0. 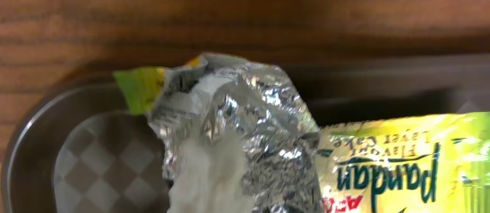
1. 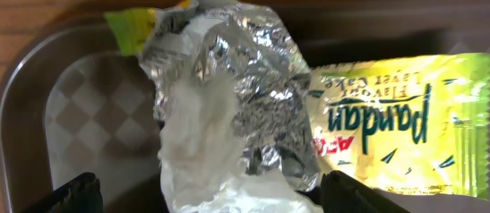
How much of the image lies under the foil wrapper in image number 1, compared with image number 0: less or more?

more

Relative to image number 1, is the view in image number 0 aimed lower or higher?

higher

